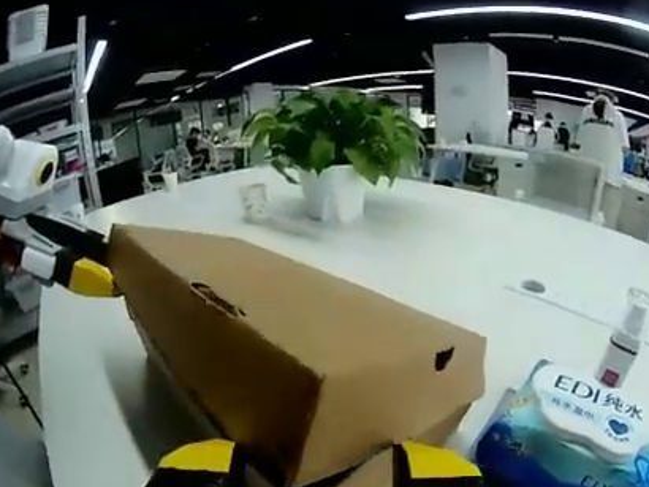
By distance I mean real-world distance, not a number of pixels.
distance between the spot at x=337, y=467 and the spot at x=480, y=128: 5.47m
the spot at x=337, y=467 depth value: 0.08m
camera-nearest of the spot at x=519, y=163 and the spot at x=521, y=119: the spot at x=519, y=163
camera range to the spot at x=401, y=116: 0.67m
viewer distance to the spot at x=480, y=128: 4.62m
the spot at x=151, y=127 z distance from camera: 5.90m
